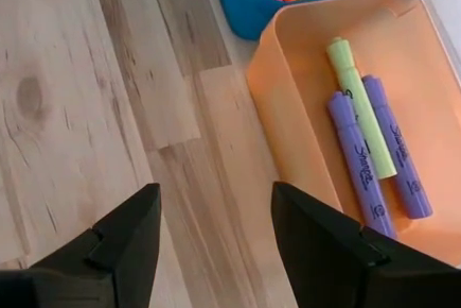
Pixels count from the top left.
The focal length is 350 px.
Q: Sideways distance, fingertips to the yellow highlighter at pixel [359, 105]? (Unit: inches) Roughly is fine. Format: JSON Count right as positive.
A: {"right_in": 5}
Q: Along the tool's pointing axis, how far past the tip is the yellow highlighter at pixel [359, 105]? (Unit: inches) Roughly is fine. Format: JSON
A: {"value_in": 7}
